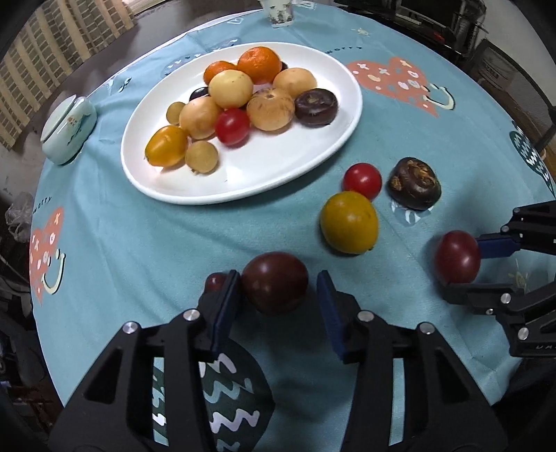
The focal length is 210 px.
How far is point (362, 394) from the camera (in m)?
0.040
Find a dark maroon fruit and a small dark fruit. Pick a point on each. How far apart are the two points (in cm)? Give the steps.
Dark maroon fruit: pixel (274, 283), depth ~ 10.7 cm
Small dark fruit: pixel (215, 281), depth ~ 12.5 cm
Gap in the image plane ~ 3.7 cm
Depth gap = 12.5 - 10.7 = 1.8 cm
Straight-line distance = sqrt(gap in the image plane**2 + depth gap**2) = sqrt(3.7**2 + 1.8**2) = 4.1 cm
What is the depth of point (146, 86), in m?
0.273
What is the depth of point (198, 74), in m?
0.226
